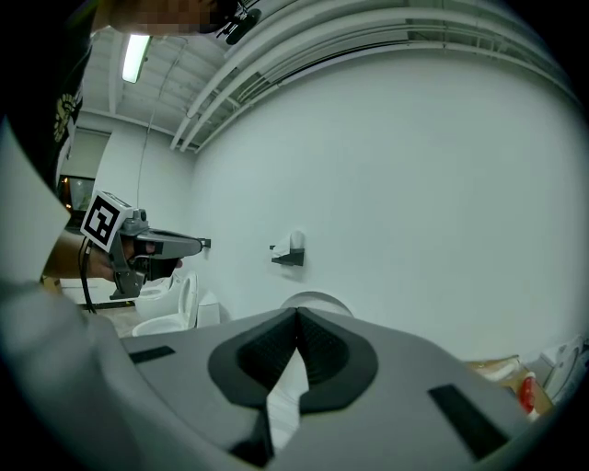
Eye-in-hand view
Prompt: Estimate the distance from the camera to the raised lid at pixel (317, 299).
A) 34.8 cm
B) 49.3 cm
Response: B

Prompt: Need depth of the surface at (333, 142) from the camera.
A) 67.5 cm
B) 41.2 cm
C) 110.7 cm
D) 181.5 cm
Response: A

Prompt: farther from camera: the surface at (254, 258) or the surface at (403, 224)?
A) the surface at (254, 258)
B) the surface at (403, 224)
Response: A

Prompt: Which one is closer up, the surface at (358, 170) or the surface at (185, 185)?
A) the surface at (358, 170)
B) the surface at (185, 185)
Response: A

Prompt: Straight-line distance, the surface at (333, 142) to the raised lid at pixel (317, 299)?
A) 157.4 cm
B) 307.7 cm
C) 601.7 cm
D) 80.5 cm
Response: D

